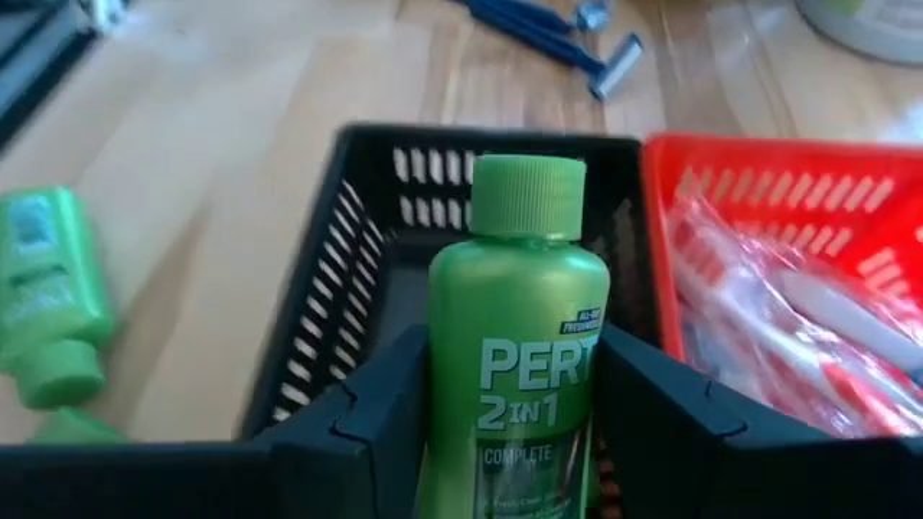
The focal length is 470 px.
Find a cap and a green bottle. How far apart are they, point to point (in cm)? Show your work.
Cap: at (527, 189), depth ≈ 8.5 cm
Green bottle: at (517, 283), depth ≈ 8.2 cm
Offset across the image ≈ 1.7 cm
Depth offset = 8.5 - 8.2 = 0.3 cm
Total distance = sqrt(offset across the image^2 + depth offset^2) = sqrt(1.7^2 + 0.3^2) = 1.7 cm
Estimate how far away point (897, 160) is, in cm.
16.2
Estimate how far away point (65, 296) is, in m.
0.176
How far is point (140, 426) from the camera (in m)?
0.171
